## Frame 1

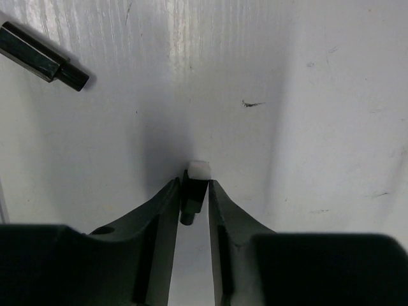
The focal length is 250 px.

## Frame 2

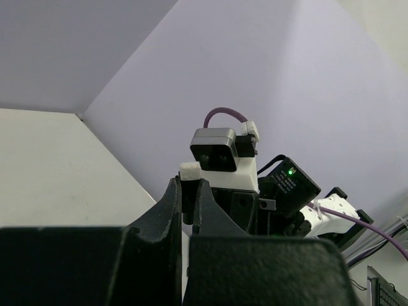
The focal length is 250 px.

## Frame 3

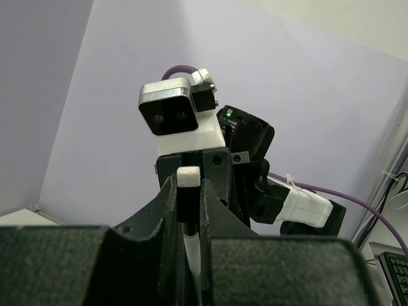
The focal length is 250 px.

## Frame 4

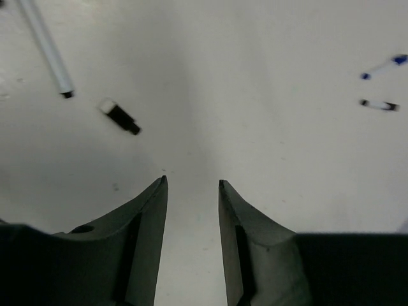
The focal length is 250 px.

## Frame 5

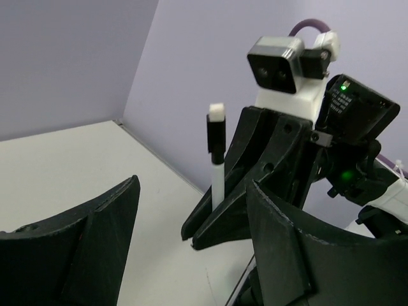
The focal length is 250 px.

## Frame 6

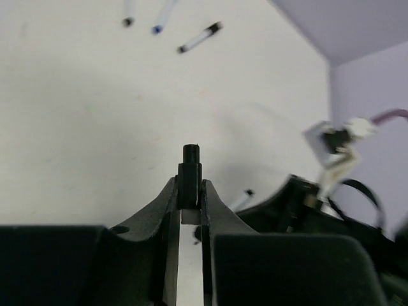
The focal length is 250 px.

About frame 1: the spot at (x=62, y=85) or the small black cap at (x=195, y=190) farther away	the small black cap at (x=195, y=190)
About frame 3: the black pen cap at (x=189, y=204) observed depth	13 centimetres
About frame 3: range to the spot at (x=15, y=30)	61 centimetres
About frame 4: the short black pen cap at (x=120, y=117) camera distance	22 centimetres
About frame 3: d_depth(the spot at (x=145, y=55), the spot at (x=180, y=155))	59 centimetres
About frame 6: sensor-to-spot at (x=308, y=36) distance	68 centimetres
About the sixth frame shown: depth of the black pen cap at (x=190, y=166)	13 centimetres
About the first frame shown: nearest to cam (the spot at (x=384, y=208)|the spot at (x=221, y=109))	the spot at (x=221, y=109)
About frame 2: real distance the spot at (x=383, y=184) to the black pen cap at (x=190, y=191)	88 centimetres
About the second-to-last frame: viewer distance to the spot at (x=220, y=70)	77 centimetres
